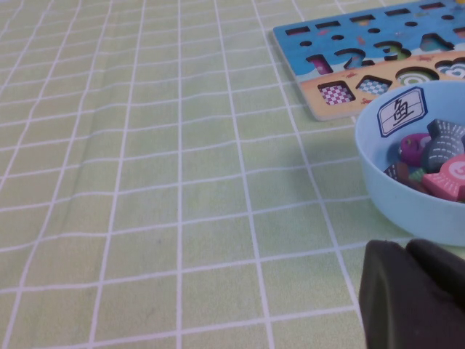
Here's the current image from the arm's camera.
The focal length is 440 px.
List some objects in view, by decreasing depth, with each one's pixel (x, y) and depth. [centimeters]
- wooden puzzle board: [339, 64], 41.7 cm
- light blue bowl: [399, 113], 30.6 cm
- pink toy piece: [412, 147], 30.2 cm
- pink toy piece: [448, 184], 25.6 cm

